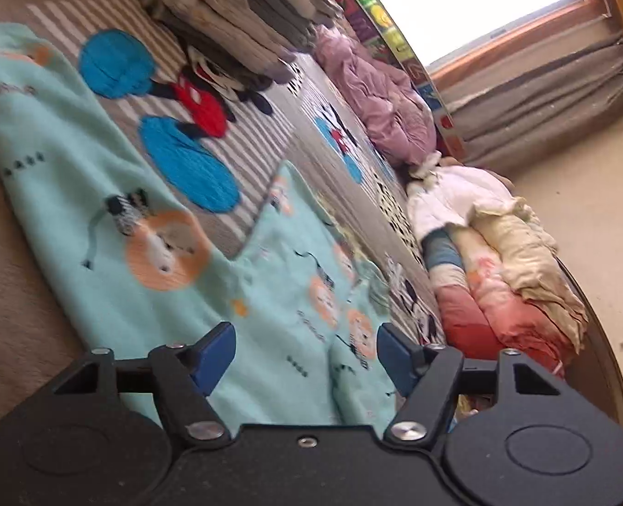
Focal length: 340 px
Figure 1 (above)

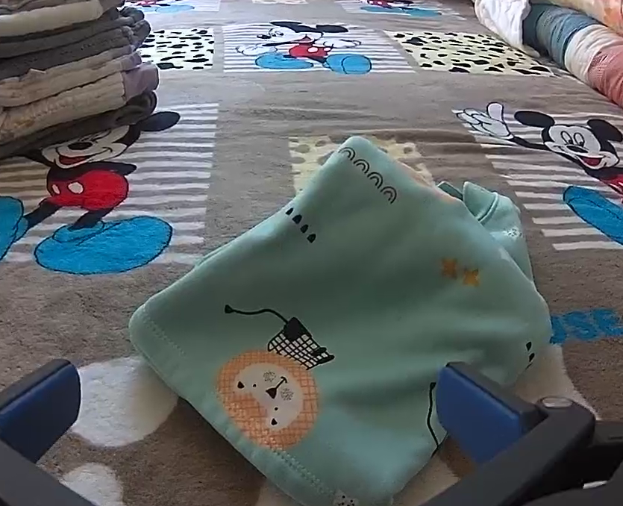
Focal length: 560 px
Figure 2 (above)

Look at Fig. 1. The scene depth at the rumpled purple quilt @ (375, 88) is 140.4cm.
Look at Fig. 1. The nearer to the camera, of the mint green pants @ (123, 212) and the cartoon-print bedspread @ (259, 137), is the mint green pants.
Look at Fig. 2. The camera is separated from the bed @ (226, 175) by 52.7cm.
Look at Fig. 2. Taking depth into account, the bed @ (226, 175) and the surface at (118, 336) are 22.8cm apart.
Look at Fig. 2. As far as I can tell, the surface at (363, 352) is 30.3cm from the camera.
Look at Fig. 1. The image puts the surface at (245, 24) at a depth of 37.2cm.
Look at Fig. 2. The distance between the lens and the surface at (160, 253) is 41.7cm.
